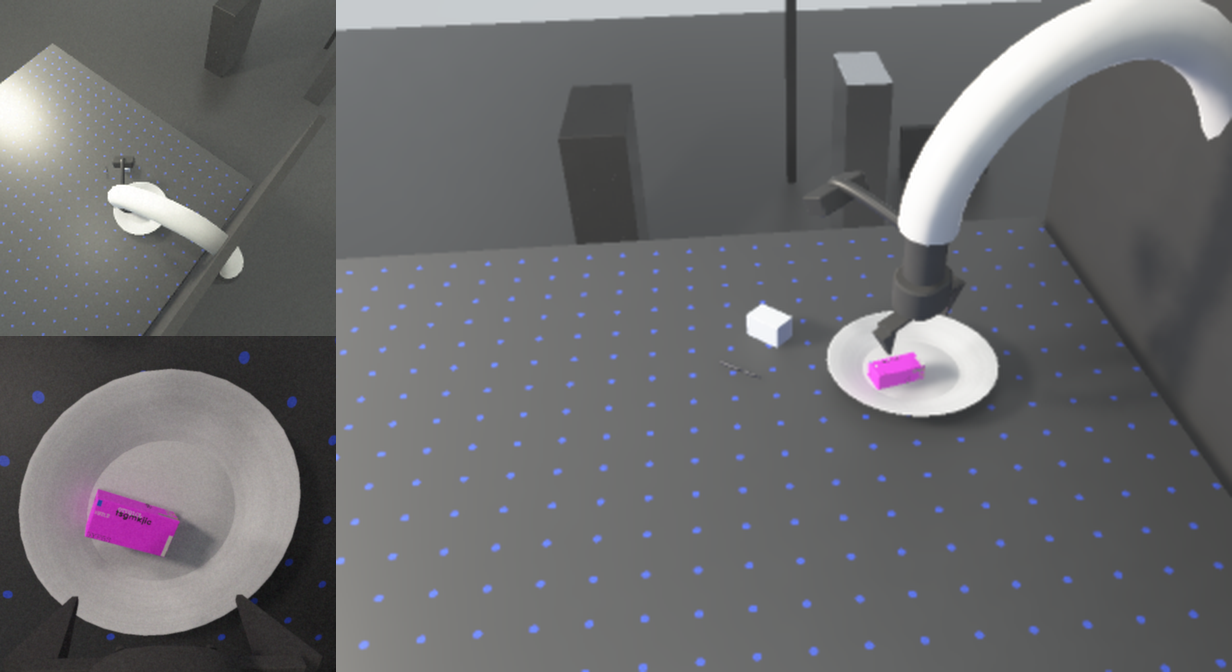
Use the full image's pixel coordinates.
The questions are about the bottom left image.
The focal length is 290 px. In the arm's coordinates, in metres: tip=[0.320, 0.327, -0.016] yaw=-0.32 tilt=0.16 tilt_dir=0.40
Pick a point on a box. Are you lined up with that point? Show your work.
Box: at (131, 523)
Spot straight below the gripper: (141, 540)
Error right in the picture: about -0.010 m
Error up in the picture: about 0.025 m
Picture right, in the arm's axes = (cos(yaw), sin(yaw)) = (cos(-0.32), sin(-0.32)) = (0.949, -0.315)
Picture up, in the arm's axes = (-sin(yaw), cos(yaw)) = (0.315, 0.949)
Move = error right * picture right + error up * picture up = -0.010 * (0.949, -0.315) + 0.025 * (0.315, 0.949) = (-0.002, 0.027) m
Goal = tip + move = (0.320, 0.327) + (-0.002, 0.027) = (0.318, 0.354) m
Distance to move = sqrt((-0.002)^2 + 0.027^2) = 0.027 m
Lined up (within 0.02 m)? 0.027 >= 0.02, so no
